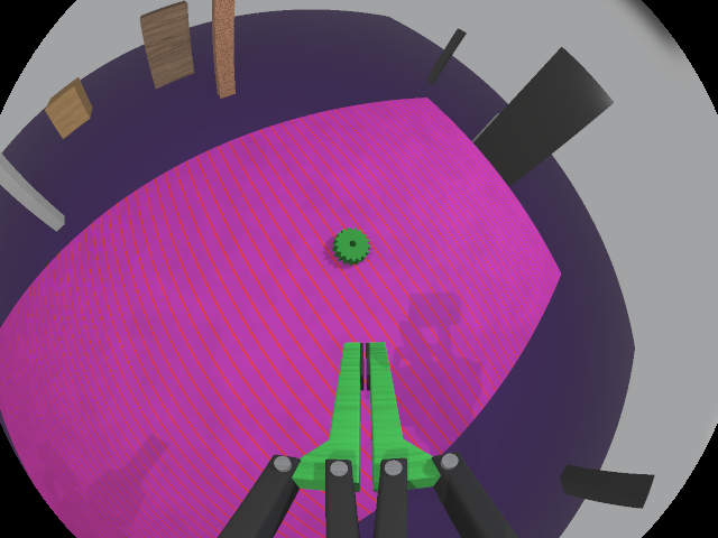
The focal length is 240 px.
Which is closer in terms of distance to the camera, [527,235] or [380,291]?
[380,291]

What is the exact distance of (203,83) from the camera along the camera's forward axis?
4.435 ft

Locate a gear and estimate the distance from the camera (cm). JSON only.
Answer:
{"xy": [349, 251], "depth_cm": 32.1}

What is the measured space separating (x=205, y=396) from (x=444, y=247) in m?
0.42

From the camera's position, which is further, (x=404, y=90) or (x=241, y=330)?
(x=404, y=90)

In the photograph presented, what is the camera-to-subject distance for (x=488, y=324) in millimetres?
375

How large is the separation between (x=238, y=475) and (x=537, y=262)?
70.2cm

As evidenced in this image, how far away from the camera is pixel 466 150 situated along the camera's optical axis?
516 mm

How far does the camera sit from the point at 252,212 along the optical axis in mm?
317

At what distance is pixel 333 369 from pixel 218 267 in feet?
0.65

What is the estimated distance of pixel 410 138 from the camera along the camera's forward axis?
0.46 meters

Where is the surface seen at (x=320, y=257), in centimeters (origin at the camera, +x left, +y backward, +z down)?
(5.2, -32.7, -1.6)

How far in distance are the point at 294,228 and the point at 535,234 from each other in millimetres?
572

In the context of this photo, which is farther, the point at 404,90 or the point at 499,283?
the point at 404,90

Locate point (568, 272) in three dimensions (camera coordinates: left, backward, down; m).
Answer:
(-2.218, -1.906, 0.042)

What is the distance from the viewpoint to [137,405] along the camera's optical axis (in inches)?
7.41

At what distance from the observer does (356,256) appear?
12.65 inches

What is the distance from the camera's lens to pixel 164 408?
0.20m
